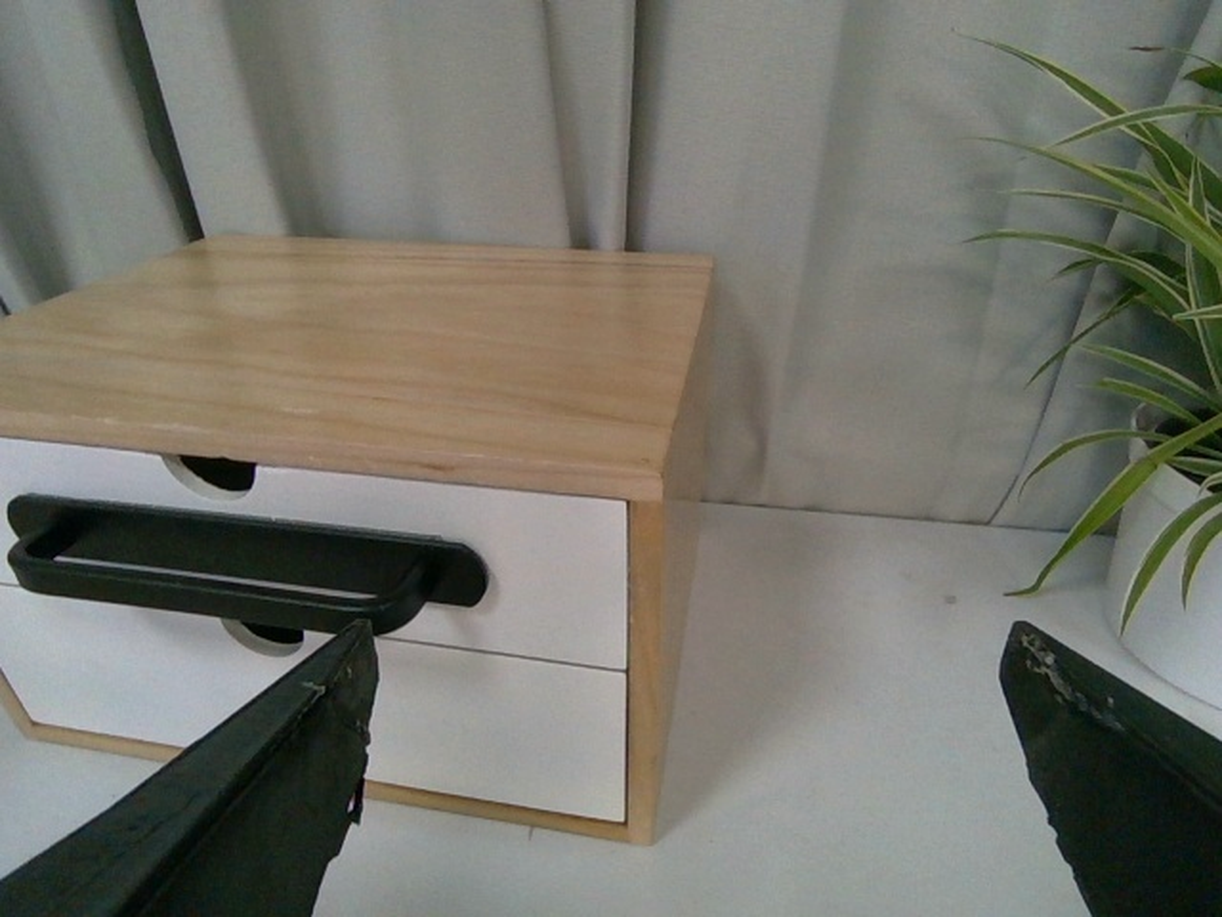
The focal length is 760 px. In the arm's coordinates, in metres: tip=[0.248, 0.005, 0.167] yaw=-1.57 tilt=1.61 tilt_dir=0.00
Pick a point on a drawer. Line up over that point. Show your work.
Drawer: pixel (545, 554)
Going straight down, the gripper lands at: (663, 905)
Offset right in the picture ~ -0.035 m
Offset up in the picture ~ 0.151 m
Picture right, in the arm's axes = (cos(yaw), sin(yaw)) = (cos(-1.57), sin(-1.57)) = (0.001, -1.000)
Picture up, in the arm's axes = (-sin(yaw), cos(yaw)) = (1.000, 0.001)
Move = offset right * picture right + offset up * picture up = -0.035 * (0.001, -1.000) + 0.151 * (1.000, 0.001) = (0.151, 0.035) m
Target = tip + move = (0.248, 0.005) + (0.151, 0.035) = (0.399, 0.040) m
Length of the move = sqrt(0.151**2 + 0.035**2) = 0.155 m
Lined up before the move (within 0.02 m)? 0.155 >= 0.02, so no
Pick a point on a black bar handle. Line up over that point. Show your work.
Black bar handle: pixel (231, 558)
Going straight down, the gripper lands at: (663, 905)
Offset right in the picture ~ -0.157 m
Offset up in the picture ~ 0.162 m
Picture right, in the arm's axes = (cos(yaw), sin(yaw)) = (cos(-1.57), sin(-1.57)) = (0.001, -1.000)
Picture up, in the arm's axes = (-sin(yaw), cos(yaw)) = (1.000, 0.001)
Move = offset right * picture right + offset up * picture up = -0.157 * (0.001, -1.000) + 0.162 * (1.000, 0.001) = (0.162, 0.157) m
Target = tip + move = (0.248, 0.005) + (0.162, 0.157) = (0.410, 0.162) m
Length of the move = sqrt(0.162**2 + 0.157**2) = 0.226 m
Lined up before the move (within 0.02 m)? 0.226 >= 0.02, so no
